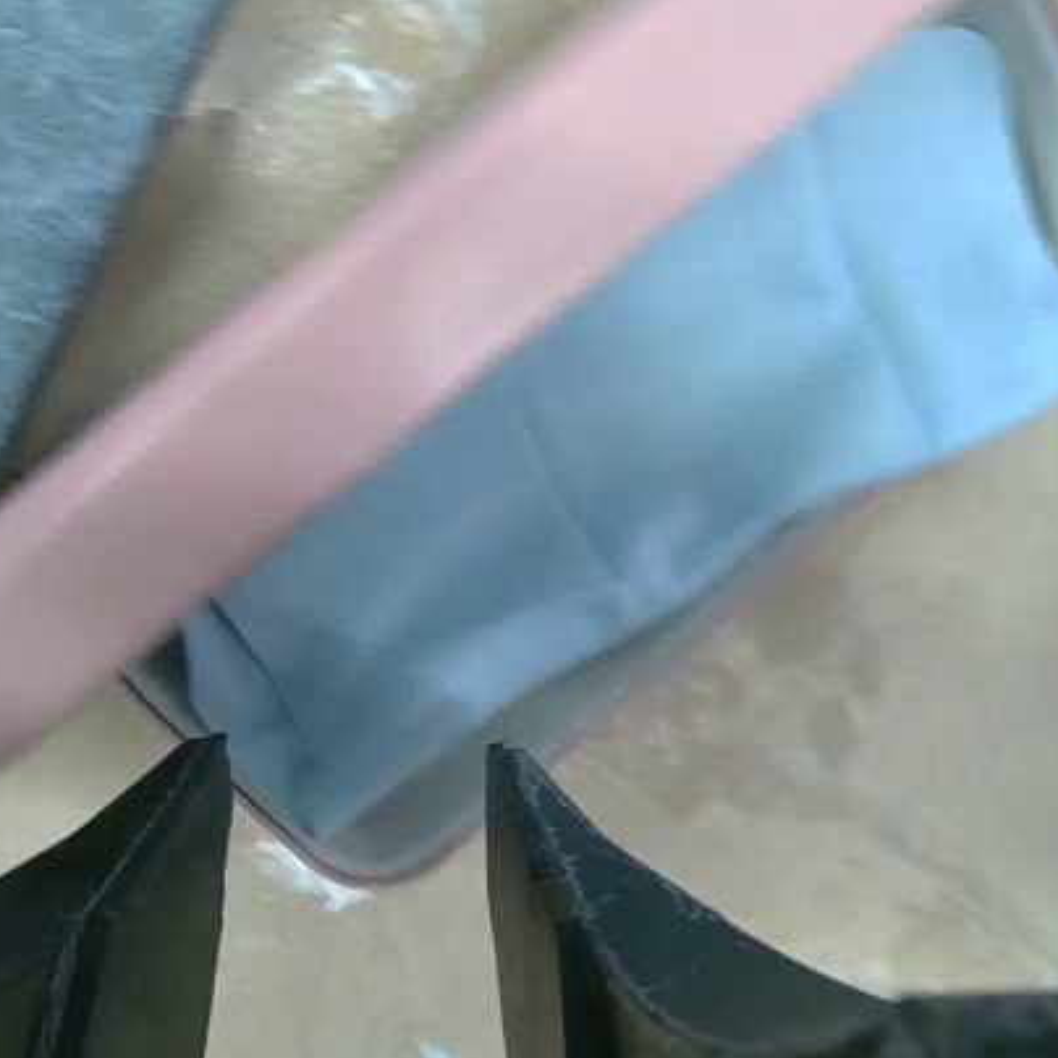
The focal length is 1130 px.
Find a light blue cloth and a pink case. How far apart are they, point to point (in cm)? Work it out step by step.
Light blue cloth: at (849, 326), depth ≈ 17.3 cm
Pink case: at (200, 472), depth ≈ 8.1 cm
Gap in the image plane ≈ 8.8 cm
Depth gap = 17.3 − 8.1 = 9.2 cm
Distance = √(gap in the image plane² + depth gap²) = √(8.8² + 9.2²) = 12.7 cm
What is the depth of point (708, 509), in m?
0.170
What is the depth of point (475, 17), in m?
0.155
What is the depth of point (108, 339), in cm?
15.7
